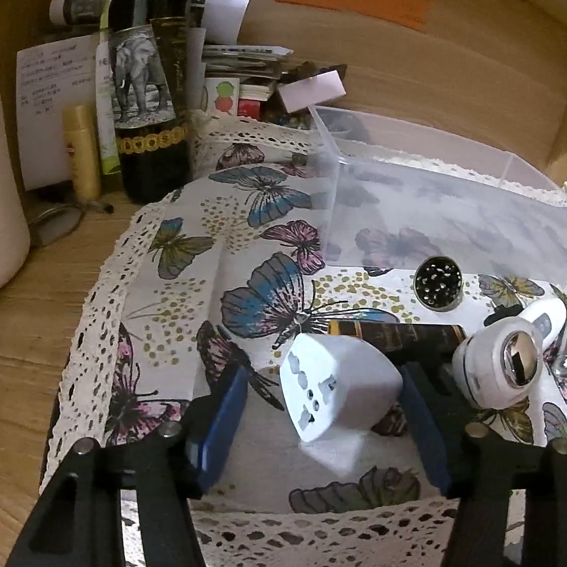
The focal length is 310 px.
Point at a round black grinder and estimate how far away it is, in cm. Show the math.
Position in the image: (438, 277)
Edges: (438, 256), (438, 312)
Size in pixels = 312 - 256 = 56 px
Physical size ≈ 3.5 cm
Distance = focal length · physical size / size in pixels = 310 · 3.5 / 56 = 19.4 cm
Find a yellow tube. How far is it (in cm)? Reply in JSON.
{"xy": [82, 149], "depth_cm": 20.3}
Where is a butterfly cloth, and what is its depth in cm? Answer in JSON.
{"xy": [201, 286], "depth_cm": 16.6}
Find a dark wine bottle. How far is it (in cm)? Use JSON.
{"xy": [150, 94], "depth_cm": 17.8}
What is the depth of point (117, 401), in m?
0.110
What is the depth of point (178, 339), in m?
0.136
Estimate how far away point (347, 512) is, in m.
0.094
